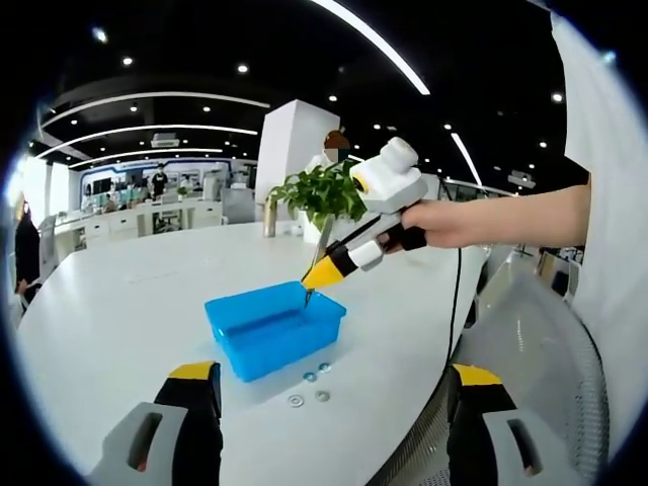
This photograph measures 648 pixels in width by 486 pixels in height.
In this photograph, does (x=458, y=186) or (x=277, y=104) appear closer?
(x=277, y=104)

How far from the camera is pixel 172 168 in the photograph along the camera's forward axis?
3.551 metres

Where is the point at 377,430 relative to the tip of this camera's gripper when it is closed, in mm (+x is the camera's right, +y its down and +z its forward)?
(38, 110, 48)

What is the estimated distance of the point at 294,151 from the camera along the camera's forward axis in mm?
2656

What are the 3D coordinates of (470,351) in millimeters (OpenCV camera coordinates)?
(208, 138, 264)

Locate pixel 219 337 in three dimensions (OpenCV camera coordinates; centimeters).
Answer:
(-14.2, 9.1, 22.1)

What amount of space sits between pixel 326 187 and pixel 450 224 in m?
0.572

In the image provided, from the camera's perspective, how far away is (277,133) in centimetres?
266.6

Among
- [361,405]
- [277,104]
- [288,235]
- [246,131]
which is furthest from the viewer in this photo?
[246,131]

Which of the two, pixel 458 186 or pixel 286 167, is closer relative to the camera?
pixel 286 167

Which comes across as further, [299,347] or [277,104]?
[277,104]

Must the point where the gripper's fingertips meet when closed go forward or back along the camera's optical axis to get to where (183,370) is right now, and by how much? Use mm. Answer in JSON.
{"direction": "back", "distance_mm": 40}

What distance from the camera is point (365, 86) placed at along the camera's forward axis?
6.619ft

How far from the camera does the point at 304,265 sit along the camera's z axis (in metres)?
0.592

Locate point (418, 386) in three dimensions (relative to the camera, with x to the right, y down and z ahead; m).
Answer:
(0.104, 0.155, 0.223)

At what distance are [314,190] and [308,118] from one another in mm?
2603

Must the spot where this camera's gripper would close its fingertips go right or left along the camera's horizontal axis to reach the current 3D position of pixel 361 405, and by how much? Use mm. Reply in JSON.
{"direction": "right", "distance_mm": 25}

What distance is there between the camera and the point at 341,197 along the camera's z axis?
2.402 feet

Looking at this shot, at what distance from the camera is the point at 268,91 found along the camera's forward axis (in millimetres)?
2158

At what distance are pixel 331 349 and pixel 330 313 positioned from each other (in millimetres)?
55

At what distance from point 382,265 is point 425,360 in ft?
1.372

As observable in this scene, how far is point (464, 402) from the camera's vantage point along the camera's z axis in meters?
0.063

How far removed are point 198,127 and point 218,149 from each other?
123.7cm

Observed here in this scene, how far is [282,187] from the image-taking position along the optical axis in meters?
0.778

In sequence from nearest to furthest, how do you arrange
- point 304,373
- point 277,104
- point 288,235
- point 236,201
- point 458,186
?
point 304,373
point 288,235
point 236,201
point 277,104
point 458,186

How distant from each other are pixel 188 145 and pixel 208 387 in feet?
18.480

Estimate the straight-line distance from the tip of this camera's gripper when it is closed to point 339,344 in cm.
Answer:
19.1
